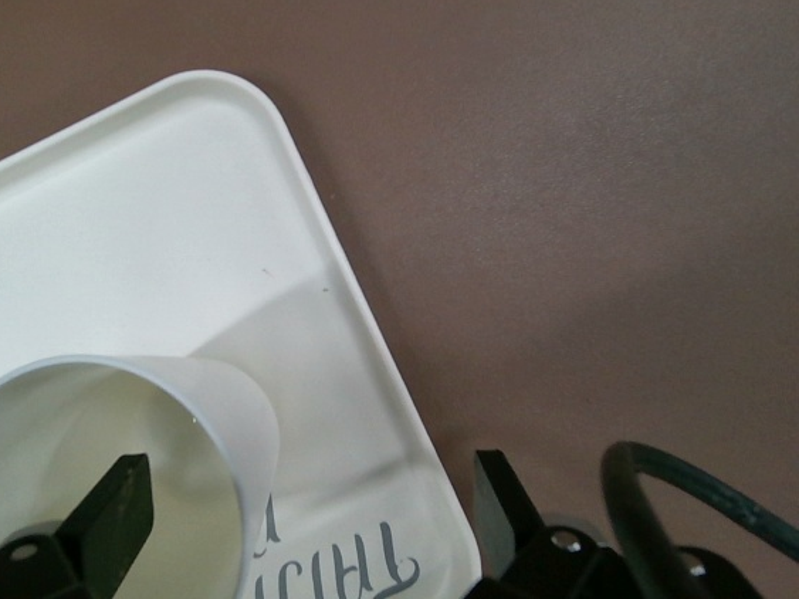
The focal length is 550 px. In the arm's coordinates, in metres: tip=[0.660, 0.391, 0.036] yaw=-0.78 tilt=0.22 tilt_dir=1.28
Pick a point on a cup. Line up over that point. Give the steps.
Cup: pixel (21, 456)
Spot straight below the gripper: (328, 431)
Offset right in the image: about -0.081 m
Offset up in the image: about 0.004 m
Image right, in the arm's axes = (cos(yaw), sin(yaw)) = (cos(-0.78), sin(-0.78)) = (0.711, -0.703)
Image up, in the arm's axes = (-sin(yaw), cos(yaw)) = (0.703, 0.711)
Move = offset right * image right + offset up * image up = -0.081 * (0.711, -0.703) + 0.004 * (0.703, 0.711) = (-0.055, 0.060) m
Target = tip + move = (0.660, 0.391) + (-0.055, 0.060) = (0.605, 0.451) m
Distance to move = sqrt((-0.055)^2 + 0.060^2) = 0.081 m
Lined up before the move (within 0.02 m)? 0.081 >= 0.02, so no
